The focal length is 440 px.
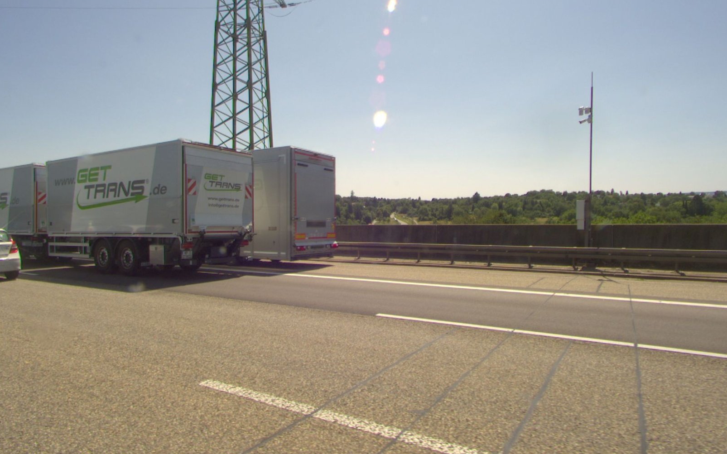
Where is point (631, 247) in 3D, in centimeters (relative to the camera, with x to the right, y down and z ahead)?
(836, 63, 1398)

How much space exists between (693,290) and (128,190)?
49.2 ft

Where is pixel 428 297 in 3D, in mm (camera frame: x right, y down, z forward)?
(1369, 1422, 9420)

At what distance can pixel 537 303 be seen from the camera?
8.54m

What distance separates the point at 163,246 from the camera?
1225 centimetres

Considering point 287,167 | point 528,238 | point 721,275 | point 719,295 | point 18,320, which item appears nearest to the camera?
point 18,320

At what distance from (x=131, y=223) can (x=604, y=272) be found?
45.5 ft

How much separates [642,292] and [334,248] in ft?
31.1

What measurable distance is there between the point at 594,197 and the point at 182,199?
40.8 feet

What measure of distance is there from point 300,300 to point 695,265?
11.8m

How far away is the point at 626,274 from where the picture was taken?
42.1ft

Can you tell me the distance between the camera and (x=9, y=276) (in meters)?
13.0

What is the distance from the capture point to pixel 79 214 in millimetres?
14352

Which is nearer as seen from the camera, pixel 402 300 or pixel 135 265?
pixel 402 300

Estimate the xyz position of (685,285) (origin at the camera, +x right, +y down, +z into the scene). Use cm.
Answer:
(811, 141, 1128)

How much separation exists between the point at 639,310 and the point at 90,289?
1149cm

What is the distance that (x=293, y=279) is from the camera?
12.5 meters

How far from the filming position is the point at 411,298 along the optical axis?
9092mm

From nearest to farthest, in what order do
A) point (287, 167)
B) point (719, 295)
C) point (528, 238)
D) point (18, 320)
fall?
point (18, 320) → point (719, 295) → point (528, 238) → point (287, 167)

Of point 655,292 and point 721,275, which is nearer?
point 655,292

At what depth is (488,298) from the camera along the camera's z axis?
9.27 meters

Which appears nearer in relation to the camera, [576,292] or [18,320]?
[18,320]

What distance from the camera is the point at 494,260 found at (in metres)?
16.1
